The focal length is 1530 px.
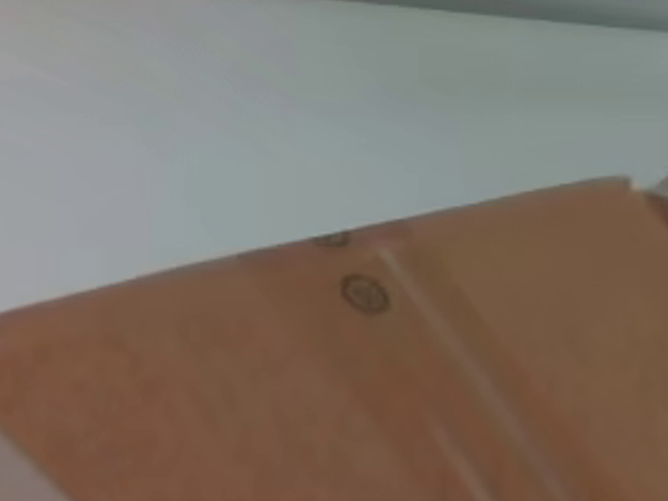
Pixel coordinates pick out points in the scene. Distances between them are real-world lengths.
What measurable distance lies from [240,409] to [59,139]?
0.136 meters

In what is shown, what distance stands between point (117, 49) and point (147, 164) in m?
0.070

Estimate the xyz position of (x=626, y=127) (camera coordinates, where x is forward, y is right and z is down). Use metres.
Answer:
(0.669, 0.128, -0.054)

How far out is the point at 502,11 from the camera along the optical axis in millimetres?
735

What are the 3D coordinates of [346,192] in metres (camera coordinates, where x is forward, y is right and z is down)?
(0.534, 0.004, -0.020)

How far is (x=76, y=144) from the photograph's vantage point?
0.496 m

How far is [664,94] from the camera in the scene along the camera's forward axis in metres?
0.715

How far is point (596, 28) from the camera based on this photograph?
0.754 m

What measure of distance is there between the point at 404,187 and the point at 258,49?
0.087 m

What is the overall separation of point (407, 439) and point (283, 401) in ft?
0.117

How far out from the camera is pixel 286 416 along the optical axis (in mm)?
405

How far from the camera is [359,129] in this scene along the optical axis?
0.573 meters

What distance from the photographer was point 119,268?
454mm

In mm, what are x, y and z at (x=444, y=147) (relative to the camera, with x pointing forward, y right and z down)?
(588, 43, -40)

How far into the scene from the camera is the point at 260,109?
0.557 metres

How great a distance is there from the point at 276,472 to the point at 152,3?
0.841ft

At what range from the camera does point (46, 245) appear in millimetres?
450
